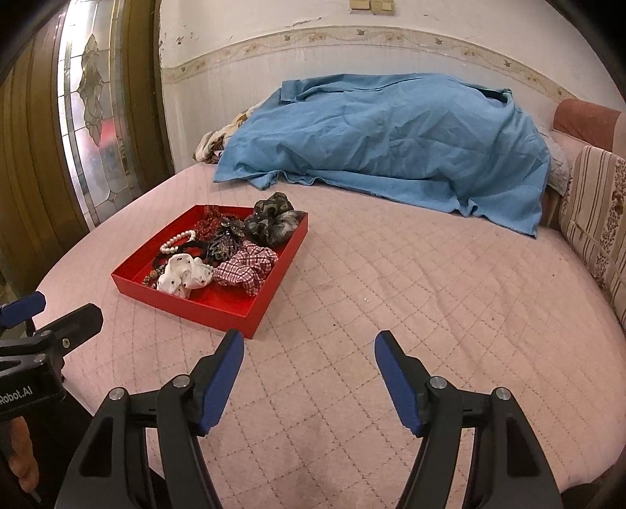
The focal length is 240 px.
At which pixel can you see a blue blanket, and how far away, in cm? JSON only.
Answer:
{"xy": [387, 136], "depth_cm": 50.9}

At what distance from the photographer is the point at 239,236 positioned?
0.32m

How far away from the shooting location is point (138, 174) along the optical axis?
0.90 meters

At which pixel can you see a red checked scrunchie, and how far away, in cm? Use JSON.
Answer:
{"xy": [246, 266], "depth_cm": 27.9}

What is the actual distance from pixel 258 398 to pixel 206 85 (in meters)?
1.29

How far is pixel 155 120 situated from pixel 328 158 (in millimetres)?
998

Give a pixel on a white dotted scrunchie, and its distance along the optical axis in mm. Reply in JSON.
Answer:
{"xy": [184, 276], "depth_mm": 258}

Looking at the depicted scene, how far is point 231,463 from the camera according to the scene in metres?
0.14

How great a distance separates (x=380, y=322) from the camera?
257mm

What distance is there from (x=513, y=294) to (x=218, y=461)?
0.43 meters

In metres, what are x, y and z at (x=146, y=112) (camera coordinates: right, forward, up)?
(-0.803, 0.791, 0.782)

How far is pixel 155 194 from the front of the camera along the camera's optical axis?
25.18 inches

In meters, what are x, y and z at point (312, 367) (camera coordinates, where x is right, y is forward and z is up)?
(0.004, 0.213, -0.090)

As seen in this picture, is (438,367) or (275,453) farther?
(438,367)

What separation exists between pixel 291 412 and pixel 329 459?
5.2 centimetres

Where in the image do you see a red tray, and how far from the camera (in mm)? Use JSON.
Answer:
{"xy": [203, 311], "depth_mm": 232}

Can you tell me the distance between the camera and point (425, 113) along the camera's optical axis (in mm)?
454

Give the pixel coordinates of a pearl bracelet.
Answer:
[178, 241]

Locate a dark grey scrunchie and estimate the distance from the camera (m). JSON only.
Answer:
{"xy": [272, 219], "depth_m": 0.353}

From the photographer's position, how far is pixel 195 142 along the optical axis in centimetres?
106.2

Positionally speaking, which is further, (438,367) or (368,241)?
(368,241)

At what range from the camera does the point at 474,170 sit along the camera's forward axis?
46.3cm

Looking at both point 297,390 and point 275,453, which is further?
point 297,390
